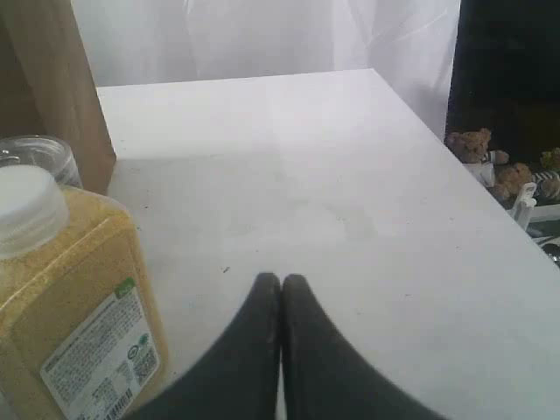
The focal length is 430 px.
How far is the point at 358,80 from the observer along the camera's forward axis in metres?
0.703

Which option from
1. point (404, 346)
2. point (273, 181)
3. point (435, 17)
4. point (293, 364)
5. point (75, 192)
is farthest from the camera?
point (435, 17)

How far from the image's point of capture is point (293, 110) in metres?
0.609

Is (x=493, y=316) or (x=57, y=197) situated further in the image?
(x=493, y=316)

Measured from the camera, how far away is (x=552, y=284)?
33.5cm

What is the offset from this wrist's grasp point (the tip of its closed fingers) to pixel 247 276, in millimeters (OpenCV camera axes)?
(-25, 36, 227)

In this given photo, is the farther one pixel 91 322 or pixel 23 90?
pixel 23 90

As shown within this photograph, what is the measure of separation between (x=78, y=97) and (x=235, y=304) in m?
0.246

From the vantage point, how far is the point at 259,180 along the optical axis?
1.517 ft

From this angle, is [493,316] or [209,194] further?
[209,194]

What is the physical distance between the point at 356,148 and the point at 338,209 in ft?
0.415

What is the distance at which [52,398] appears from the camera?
187 millimetres

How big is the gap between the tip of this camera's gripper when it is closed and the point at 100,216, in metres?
0.116

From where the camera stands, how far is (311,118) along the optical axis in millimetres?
587

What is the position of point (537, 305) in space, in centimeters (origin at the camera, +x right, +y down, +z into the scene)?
(19.0, 8.4, 31.9)

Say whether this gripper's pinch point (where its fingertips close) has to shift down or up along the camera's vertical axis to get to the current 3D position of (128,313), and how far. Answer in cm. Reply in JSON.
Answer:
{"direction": "down", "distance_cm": 3.0}

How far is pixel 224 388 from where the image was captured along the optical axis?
0.218ft

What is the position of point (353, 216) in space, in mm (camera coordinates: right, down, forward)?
(70, 24, 408)

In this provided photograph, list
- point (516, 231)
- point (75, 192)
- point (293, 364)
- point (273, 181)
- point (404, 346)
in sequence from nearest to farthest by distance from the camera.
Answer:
1. point (293, 364)
2. point (75, 192)
3. point (404, 346)
4. point (516, 231)
5. point (273, 181)

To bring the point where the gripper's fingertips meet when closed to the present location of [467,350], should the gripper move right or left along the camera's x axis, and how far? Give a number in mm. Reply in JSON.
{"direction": "right", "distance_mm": 126}

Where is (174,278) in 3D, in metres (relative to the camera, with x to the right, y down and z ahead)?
(-0.084, 0.070, 0.346)

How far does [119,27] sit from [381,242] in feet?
1.901

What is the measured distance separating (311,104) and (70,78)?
1.092 feet

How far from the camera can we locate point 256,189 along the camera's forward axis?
448 mm

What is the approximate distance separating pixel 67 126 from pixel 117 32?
16.05 inches

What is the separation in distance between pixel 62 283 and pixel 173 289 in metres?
0.166

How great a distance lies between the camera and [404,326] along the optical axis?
12.05 inches
